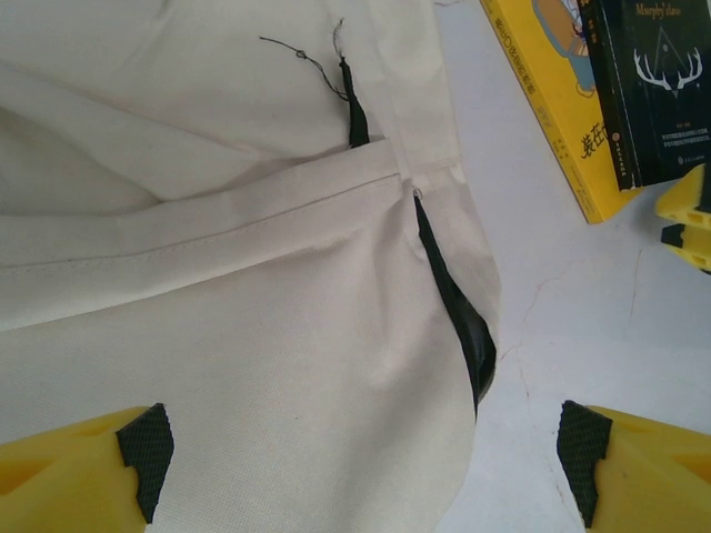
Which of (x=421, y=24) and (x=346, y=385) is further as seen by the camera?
(x=421, y=24)

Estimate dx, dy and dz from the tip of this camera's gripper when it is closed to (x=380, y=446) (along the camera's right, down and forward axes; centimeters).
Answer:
(0.9, 5.0, 10.8)

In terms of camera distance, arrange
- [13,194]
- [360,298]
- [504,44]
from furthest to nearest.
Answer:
[504,44] > [360,298] > [13,194]

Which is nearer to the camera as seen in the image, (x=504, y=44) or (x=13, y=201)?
(x=13, y=201)

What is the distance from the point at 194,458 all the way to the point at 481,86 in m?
0.29

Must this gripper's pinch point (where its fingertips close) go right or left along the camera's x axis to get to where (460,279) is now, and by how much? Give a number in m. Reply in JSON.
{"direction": "right", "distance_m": 0.060}

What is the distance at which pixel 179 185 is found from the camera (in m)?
0.20

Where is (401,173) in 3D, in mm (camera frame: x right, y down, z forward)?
(26, -53, 255)

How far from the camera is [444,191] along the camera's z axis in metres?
0.27

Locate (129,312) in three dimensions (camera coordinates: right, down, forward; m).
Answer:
(-0.095, 0.020, 0.182)

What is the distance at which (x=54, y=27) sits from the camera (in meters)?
0.19

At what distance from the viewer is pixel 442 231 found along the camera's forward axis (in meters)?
0.26

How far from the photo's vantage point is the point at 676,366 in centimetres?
37.1

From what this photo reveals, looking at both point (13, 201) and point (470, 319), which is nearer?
point (13, 201)

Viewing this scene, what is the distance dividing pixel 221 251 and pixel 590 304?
0.28 m

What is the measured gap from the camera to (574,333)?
325 millimetres

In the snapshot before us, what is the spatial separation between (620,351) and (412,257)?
21.6 cm

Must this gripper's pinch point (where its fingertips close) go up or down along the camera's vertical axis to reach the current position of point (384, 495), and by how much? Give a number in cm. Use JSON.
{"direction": "down", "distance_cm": 7.0}

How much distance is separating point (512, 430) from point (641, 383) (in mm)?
139

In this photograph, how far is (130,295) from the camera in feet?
0.58

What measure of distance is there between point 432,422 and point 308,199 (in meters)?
0.12

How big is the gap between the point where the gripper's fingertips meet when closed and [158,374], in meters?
0.12

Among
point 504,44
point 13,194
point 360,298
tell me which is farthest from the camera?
point 504,44

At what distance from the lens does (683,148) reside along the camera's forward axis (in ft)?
1.15

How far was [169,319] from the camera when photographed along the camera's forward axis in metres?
0.19

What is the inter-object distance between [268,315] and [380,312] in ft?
0.20

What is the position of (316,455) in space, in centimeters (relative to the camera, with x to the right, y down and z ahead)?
(-1.8, 8.5, 19.1)
